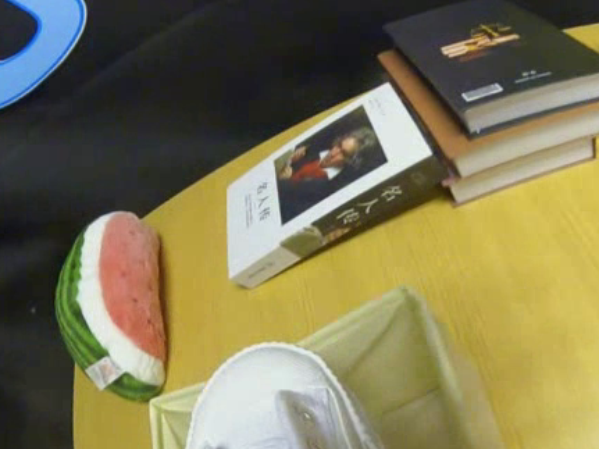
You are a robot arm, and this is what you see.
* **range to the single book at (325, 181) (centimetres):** 48.0
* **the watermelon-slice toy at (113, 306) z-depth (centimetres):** 51.1
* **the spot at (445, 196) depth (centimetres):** 46.5
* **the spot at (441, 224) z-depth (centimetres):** 44.6
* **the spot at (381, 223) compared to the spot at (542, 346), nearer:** spot at (542, 346)
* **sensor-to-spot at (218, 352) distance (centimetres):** 50.2
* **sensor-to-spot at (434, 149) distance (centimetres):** 42.1
